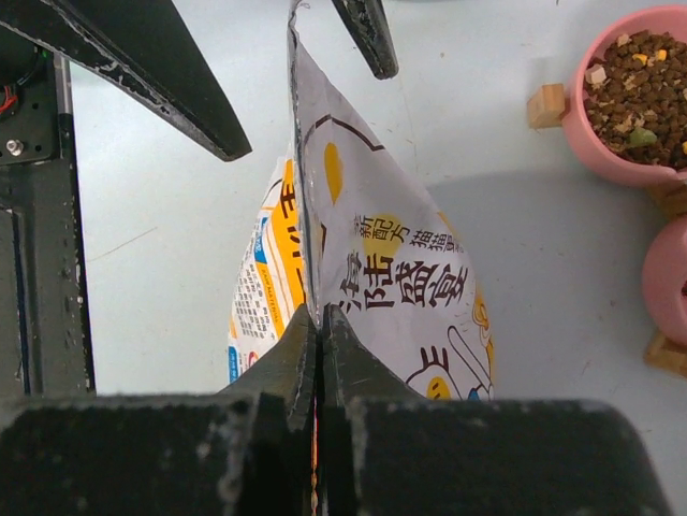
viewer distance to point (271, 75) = 41.2 centimetres
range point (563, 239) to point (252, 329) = 28.5 centimetres
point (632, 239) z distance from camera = 38.9 centimetres
